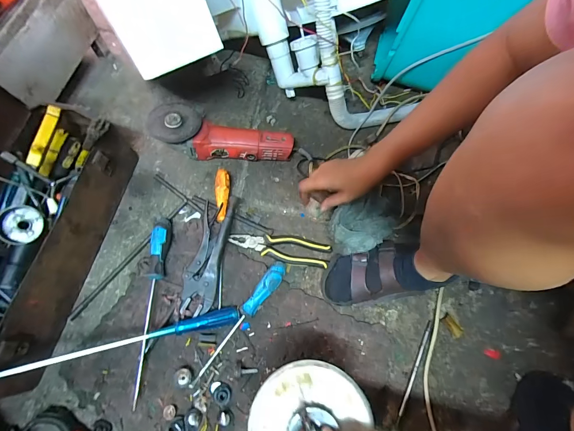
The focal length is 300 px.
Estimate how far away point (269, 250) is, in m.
0.571
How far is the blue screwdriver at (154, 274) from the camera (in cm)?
51.8
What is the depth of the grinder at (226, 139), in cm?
63.3
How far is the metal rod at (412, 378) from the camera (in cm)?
52.3
